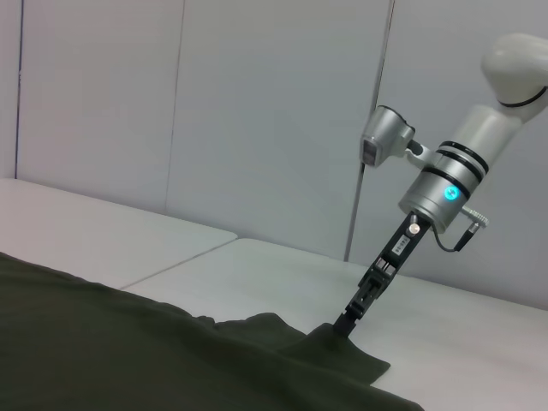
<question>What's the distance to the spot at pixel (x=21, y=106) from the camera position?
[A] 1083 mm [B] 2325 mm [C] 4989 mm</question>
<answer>[A]</answer>
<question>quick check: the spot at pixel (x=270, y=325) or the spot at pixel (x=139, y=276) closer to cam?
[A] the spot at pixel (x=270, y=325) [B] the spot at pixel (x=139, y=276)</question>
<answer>[A]</answer>
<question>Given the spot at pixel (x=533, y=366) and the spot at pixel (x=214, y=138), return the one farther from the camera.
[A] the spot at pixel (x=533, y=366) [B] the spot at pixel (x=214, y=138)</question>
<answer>[B]</answer>
